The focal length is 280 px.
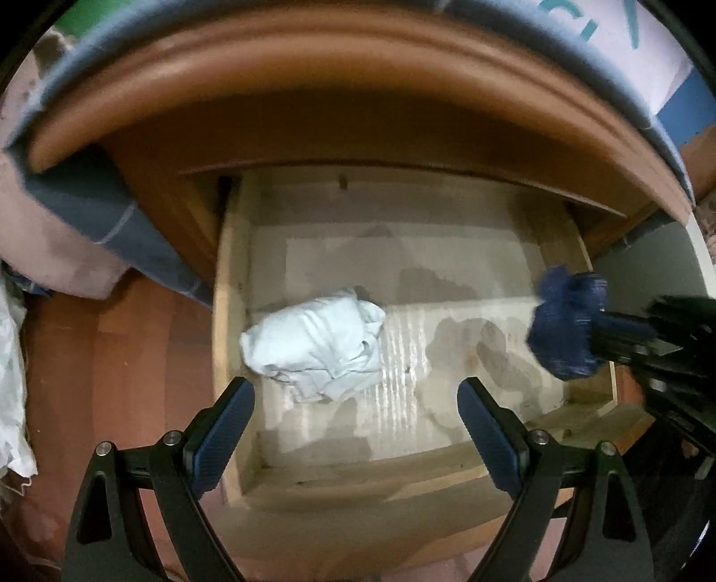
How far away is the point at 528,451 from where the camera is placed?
0.202 feet

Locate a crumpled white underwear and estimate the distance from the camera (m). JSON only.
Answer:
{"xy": [313, 344], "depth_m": 0.186}

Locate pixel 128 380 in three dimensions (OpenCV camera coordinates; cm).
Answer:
(-48.1, 16.1, 41.5)

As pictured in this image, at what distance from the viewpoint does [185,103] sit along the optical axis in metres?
0.073

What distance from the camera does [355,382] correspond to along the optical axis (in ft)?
0.695

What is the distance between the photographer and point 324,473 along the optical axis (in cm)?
18.3

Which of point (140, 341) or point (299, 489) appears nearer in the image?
point (299, 489)

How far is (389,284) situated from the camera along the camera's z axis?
264 millimetres

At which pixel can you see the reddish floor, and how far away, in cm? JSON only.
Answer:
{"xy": [125, 358], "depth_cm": 42.8}

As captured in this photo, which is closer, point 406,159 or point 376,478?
point 406,159

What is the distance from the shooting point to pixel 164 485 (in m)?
0.045

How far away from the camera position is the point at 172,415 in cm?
41.4

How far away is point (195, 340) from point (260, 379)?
1.107 ft

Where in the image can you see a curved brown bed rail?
(358, 58)

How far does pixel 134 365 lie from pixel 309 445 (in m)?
0.475

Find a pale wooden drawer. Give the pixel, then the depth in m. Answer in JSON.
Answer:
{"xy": [223, 313], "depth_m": 0.170}

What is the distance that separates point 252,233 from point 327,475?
0.745 ft

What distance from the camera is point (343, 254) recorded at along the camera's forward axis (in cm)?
26.6

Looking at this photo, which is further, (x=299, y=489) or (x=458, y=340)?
(x=458, y=340)

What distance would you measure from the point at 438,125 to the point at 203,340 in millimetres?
517

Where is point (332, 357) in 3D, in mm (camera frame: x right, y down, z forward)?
(-18, 39, 198)
